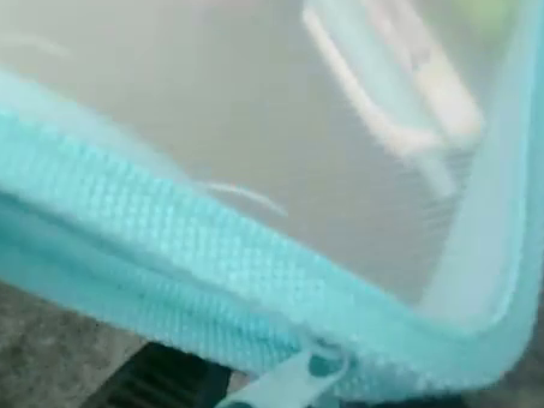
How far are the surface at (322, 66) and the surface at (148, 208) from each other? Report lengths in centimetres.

~11.0 cm

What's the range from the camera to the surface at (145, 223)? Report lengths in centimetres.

~8.1 cm

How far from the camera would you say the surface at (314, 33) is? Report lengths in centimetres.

~17.9 cm

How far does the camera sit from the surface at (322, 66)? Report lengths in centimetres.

~17.6 cm

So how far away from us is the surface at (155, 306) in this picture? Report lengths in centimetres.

~9.3 cm

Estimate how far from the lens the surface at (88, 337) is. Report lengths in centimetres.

~17.4 cm

